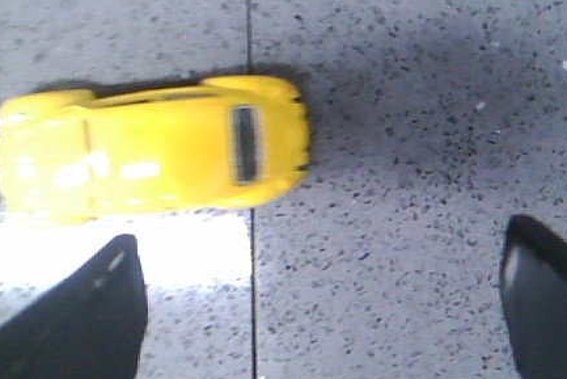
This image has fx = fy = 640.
[INFO] the beetle side relative to gripper (left/right): Left.
[INFO] TCP to the beetle along tool axis: 86 millimetres.
